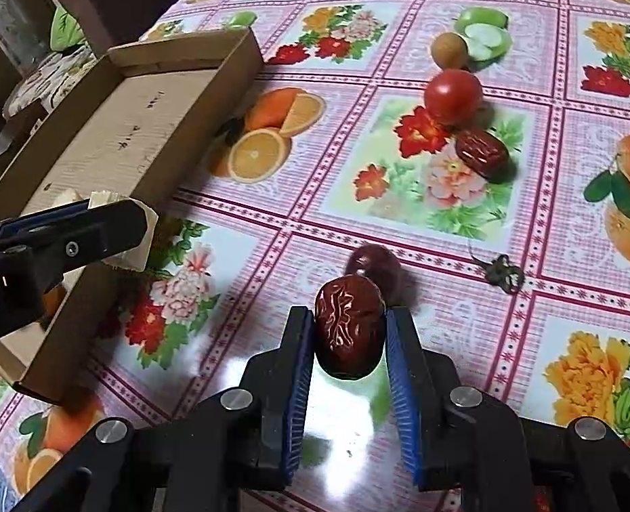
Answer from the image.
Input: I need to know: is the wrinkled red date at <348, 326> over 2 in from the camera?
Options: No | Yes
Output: Yes
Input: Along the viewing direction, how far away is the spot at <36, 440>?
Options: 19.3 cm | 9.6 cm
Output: 19.3 cm
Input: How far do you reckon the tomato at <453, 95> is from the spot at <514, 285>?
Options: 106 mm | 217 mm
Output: 106 mm
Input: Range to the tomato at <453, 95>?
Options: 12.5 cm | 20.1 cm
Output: 20.1 cm
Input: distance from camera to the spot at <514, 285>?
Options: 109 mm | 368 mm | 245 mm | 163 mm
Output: 163 mm
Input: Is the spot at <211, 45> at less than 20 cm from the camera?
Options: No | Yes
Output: No
